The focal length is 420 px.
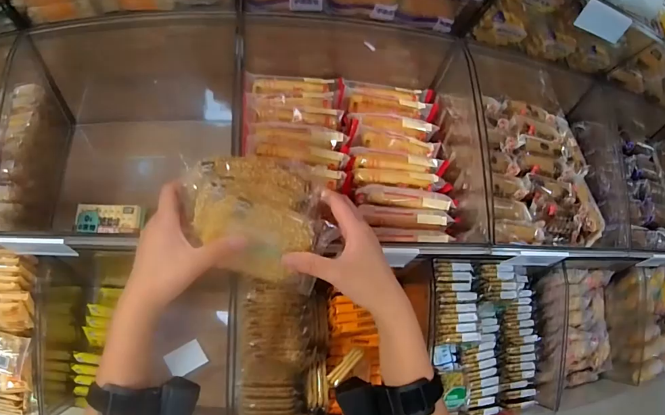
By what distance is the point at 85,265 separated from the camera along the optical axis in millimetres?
672

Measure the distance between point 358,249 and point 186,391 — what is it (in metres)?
0.20

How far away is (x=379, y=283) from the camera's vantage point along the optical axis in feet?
1.19

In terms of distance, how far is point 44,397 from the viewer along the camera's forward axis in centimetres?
46.9

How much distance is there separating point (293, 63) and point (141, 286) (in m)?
0.41

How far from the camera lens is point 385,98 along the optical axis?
23.77 inches

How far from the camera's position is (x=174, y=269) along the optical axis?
0.33m

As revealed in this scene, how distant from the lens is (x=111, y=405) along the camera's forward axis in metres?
0.29

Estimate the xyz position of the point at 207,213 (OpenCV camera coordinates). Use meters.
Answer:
(-0.107, 0.004, 0.346)

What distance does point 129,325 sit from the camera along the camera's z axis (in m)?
0.31

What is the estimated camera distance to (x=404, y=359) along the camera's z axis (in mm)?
358

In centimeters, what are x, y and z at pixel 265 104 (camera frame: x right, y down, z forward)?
(-8.8, -14.4, 56.3)

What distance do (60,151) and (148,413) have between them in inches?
18.39

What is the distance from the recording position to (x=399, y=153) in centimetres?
57.7

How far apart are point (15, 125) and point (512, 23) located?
713mm

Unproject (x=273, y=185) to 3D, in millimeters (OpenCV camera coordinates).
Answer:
(-53, -20, 372)
